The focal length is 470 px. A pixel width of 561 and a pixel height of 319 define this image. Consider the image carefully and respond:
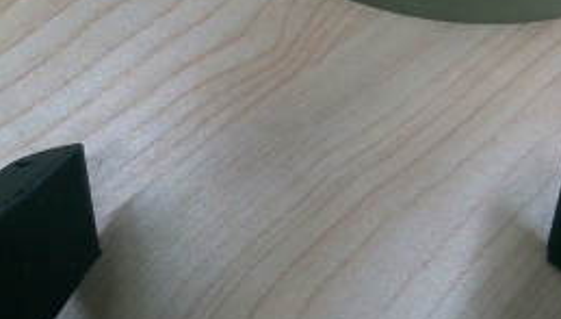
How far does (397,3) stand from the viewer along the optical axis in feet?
0.385

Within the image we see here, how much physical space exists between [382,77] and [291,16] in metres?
0.028

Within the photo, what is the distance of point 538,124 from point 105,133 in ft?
0.326

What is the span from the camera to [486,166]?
0.104 m

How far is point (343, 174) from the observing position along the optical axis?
10.3cm

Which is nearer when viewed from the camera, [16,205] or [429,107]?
[16,205]

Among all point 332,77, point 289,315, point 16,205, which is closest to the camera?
point 16,205

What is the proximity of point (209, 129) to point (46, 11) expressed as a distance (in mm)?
56

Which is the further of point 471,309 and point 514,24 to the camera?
point 514,24

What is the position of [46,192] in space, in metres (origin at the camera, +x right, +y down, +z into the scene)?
(-0.034, 0.005, 0.069)

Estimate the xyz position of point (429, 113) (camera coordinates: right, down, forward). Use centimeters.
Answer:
(3.5, -1.1, 10.9)

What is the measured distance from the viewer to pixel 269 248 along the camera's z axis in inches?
3.79

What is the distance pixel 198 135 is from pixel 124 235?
27mm

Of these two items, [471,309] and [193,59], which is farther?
[193,59]

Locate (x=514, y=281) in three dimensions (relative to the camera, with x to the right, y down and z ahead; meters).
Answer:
(0.047, 0.024, 0.094)

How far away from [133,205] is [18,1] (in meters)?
0.067

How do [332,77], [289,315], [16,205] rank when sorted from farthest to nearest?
[332,77] > [289,315] > [16,205]

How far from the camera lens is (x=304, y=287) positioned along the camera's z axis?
93 mm

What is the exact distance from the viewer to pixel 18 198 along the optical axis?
0.063 meters

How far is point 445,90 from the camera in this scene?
0.366 feet

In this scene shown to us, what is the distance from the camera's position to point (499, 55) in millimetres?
115

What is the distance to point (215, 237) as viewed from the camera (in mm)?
97

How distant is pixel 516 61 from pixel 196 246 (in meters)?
0.088
